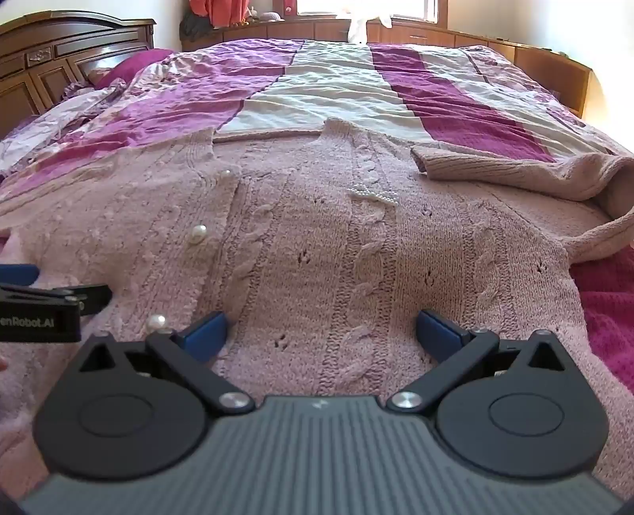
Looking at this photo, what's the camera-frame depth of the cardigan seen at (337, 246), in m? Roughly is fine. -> From the lens, the cardigan seen at (337, 246) is about 0.17 meters away.
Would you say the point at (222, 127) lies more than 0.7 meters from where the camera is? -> no
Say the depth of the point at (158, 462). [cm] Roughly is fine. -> Seen from the camera, the point at (158, 462) lies at a depth of 3 centimeters.
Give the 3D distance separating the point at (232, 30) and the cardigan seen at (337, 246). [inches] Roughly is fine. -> Going straight from the point at (232, 30) to the cardigan seen at (337, 246) covers 100 inches.
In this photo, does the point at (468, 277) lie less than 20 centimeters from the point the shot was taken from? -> yes
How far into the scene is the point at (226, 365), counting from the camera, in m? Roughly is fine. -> The point at (226, 365) sits 0.12 meters from the camera.
